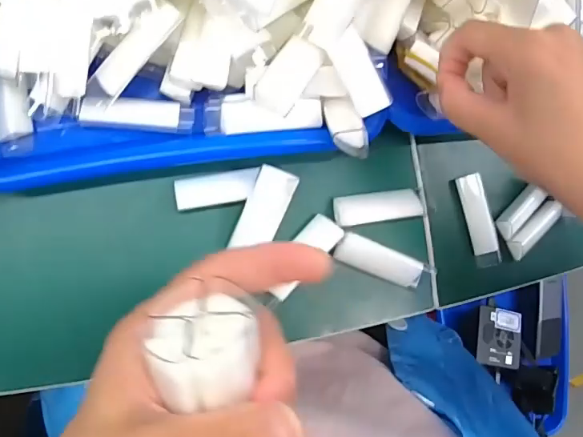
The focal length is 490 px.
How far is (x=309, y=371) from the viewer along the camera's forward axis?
33.2 cm

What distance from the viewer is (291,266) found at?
0.173 meters

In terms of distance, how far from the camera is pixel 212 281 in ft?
0.536

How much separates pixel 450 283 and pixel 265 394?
20.4 centimetres

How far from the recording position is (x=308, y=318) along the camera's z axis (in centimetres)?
30.5

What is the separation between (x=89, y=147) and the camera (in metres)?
0.257

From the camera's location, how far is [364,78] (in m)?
0.247

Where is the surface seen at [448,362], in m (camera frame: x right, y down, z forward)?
(0.148, 0.128, 0.425)

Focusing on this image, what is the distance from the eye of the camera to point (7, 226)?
251mm

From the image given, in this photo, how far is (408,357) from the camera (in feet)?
1.272

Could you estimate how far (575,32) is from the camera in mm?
193

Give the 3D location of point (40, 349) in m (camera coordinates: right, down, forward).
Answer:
(-0.147, 0.077, 0.257)

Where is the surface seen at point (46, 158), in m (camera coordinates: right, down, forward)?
(-0.133, -0.036, 0.246)
